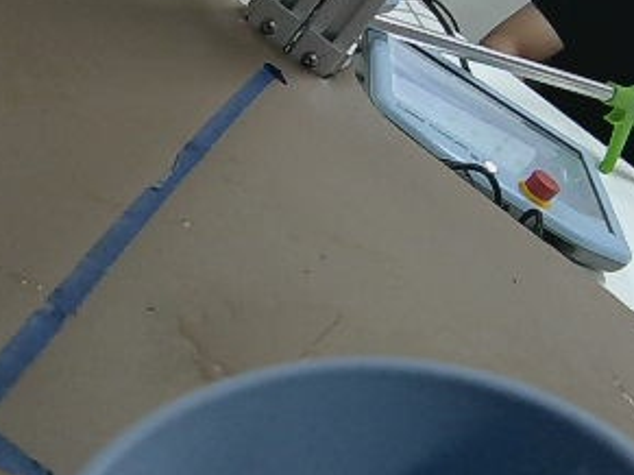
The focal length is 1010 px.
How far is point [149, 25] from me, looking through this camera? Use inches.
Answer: 21.0 in
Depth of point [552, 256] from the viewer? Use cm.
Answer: 64.9 cm
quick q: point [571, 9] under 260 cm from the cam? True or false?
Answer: true
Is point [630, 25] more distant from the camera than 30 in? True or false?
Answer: true
